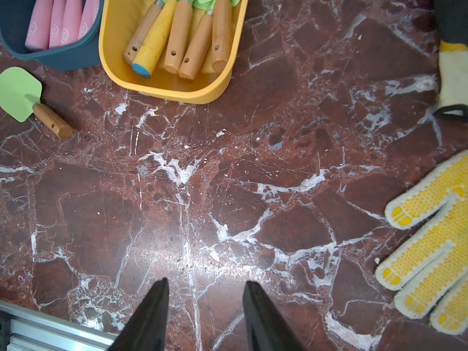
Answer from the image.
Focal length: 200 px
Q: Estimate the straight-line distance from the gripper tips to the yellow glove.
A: 0.29 meters
